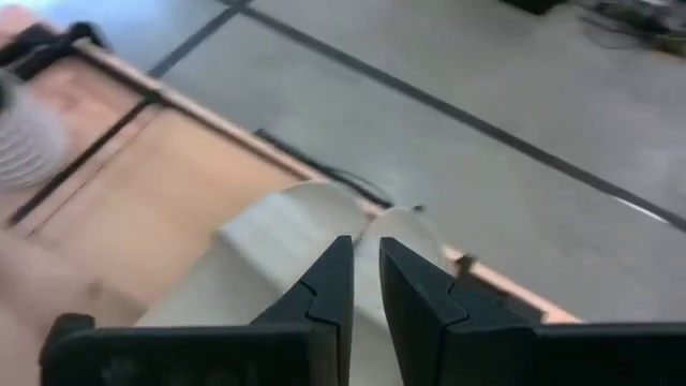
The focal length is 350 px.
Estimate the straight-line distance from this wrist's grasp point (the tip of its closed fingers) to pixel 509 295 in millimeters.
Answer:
499

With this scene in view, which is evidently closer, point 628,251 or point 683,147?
point 628,251

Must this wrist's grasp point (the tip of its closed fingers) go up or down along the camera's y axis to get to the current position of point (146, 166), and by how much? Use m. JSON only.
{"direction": "up", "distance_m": 0.062}

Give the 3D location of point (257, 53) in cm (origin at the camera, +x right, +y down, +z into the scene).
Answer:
(-42.6, -71.6, 177.8)

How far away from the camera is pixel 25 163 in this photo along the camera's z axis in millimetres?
477

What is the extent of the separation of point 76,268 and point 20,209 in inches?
5.35

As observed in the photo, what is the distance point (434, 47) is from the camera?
1.927 meters

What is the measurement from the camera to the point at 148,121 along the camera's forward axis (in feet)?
1.994

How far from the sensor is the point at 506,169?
5.232 ft

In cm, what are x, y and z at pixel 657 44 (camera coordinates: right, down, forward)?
(186.4, -87.4, 203.5)

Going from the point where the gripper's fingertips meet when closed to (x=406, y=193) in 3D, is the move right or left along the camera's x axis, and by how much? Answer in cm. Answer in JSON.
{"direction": "right", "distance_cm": 27.0}

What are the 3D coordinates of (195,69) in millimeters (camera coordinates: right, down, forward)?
(-705, -601, 1683)

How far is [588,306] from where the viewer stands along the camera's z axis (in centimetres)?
133.2

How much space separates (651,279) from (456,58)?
1.354 meters

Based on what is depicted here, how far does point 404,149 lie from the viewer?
1594 millimetres

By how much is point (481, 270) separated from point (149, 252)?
0.499 metres

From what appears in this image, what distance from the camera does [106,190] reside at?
54.3cm

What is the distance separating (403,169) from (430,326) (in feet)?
4.933

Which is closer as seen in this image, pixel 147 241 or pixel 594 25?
pixel 147 241

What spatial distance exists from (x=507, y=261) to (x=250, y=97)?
4.382 ft

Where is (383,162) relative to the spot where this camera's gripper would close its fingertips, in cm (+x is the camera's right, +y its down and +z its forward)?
(17.6, -15.4, 144.1)

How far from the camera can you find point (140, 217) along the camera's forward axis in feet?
1.735

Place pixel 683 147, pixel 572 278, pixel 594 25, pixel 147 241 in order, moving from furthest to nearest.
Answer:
1. pixel 594 25
2. pixel 683 147
3. pixel 572 278
4. pixel 147 241

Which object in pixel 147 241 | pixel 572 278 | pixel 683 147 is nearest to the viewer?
pixel 147 241

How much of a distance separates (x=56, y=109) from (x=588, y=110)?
7.148 feet

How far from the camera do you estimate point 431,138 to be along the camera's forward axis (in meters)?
1.638

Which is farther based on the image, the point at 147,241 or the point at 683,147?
the point at 683,147
